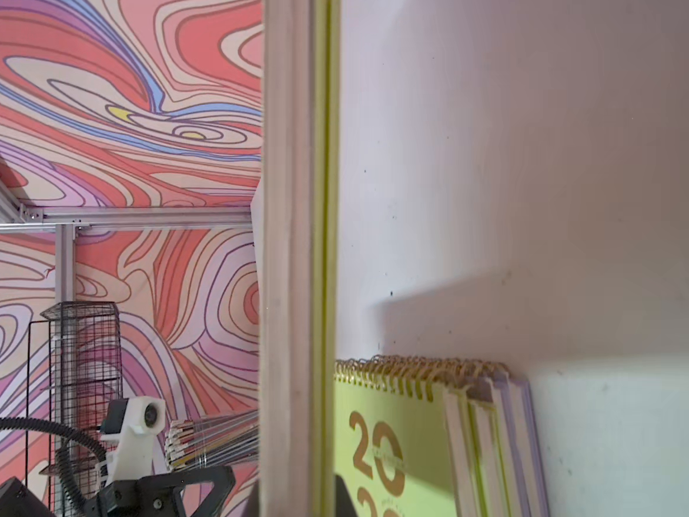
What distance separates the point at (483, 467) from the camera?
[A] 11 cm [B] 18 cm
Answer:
B
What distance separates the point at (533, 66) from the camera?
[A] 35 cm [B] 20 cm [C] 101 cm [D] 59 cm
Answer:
B
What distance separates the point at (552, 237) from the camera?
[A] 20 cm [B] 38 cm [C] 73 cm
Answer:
A
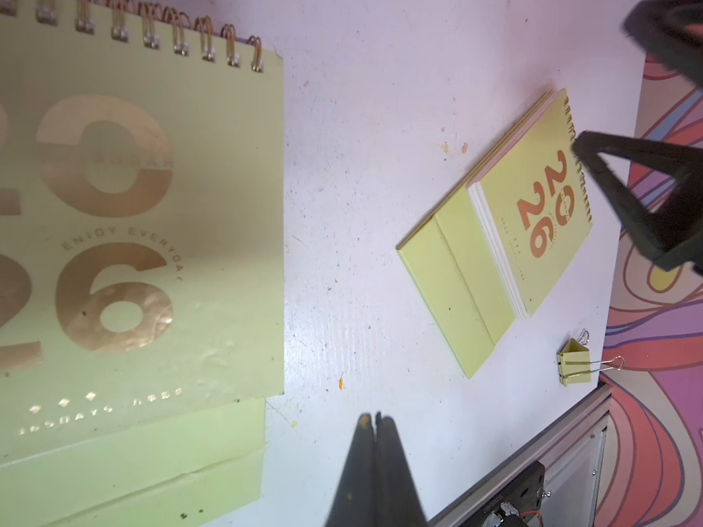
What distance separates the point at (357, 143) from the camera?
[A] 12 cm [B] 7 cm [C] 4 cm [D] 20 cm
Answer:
D
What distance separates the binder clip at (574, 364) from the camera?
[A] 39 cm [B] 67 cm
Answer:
A
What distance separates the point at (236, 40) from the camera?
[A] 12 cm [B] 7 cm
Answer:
A
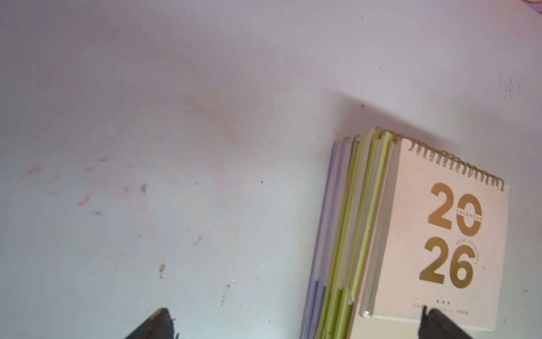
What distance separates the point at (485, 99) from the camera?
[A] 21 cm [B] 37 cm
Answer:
B
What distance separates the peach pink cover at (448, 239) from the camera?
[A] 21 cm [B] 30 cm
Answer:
A
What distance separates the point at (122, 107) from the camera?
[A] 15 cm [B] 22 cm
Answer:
B
